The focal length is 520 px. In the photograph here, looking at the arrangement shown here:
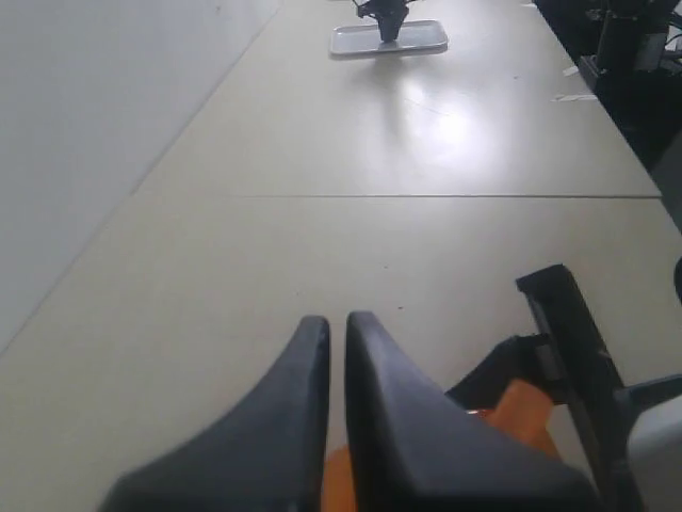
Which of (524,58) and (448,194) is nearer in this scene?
(448,194)

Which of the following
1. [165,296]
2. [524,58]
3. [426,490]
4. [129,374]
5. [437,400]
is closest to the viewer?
[426,490]

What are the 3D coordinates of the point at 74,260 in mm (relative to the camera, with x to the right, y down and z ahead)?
(-310, 33, 620)

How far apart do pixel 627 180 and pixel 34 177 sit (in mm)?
694

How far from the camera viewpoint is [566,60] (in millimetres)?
1010

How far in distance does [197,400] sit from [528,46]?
96.6 centimetres

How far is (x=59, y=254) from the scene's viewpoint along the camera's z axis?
590 millimetres

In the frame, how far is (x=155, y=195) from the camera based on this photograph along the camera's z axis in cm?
72.6

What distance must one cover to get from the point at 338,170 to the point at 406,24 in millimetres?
671

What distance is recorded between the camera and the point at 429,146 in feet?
2.57

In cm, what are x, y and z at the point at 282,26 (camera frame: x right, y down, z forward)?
(-13.9, -51.3, 131.3)

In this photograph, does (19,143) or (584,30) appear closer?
(19,143)

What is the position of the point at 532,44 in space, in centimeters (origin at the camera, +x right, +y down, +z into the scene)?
(40.0, -38.9, 109.5)

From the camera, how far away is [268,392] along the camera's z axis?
82mm

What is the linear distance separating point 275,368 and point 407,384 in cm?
2.2

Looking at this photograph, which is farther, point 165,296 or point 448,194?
point 448,194

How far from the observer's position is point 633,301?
0.51 meters

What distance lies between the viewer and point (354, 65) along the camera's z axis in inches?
41.96

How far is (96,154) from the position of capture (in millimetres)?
650

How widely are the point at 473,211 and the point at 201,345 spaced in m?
0.36

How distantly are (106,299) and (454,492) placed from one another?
0.58m

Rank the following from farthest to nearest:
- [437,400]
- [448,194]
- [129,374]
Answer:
[448,194], [129,374], [437,400]

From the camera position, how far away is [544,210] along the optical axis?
638mm
